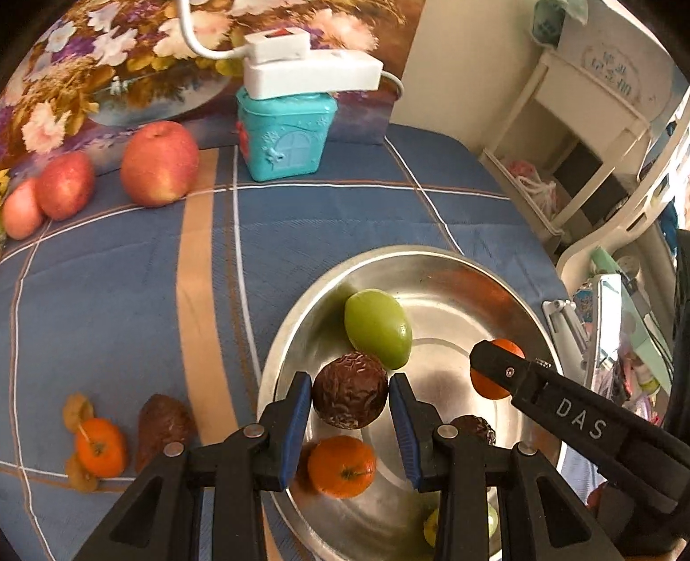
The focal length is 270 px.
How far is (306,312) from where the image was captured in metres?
0.143

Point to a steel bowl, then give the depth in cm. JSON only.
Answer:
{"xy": [431, 270], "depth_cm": 19.4}

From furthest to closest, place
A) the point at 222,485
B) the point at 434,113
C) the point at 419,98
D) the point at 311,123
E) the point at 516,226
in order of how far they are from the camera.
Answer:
1. the point at 434,113
2. the point at 419,98
3. the point at 516,226
4. the point at 311,123
5. the point at 222,485

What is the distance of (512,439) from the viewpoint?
15.6cm

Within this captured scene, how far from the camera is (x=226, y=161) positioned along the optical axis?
9.61 inches

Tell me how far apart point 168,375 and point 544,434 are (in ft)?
0.897

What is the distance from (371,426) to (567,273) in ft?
1.142

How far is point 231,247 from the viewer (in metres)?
0.181

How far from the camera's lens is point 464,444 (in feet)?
0.211

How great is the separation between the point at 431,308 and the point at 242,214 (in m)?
0.164

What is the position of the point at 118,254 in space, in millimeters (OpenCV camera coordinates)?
(-175, -25, 157)

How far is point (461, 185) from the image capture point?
0.322m

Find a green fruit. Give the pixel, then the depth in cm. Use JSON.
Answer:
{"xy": [378, 328], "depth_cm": 15.0}

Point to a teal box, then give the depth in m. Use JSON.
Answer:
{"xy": [283, 133], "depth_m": 0.198}

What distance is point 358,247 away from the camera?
210 millimetres

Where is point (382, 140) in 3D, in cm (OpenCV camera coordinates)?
(4.7, -18.2, 31.8)

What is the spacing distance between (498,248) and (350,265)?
200 millimetres

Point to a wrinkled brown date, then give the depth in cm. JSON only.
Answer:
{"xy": [350, 397], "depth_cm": 10.6}

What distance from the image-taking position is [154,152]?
0.508ft

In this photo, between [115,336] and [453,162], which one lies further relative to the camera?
[453,162]

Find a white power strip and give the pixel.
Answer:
[311, 70]

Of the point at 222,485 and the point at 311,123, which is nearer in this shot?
the point at 222,485
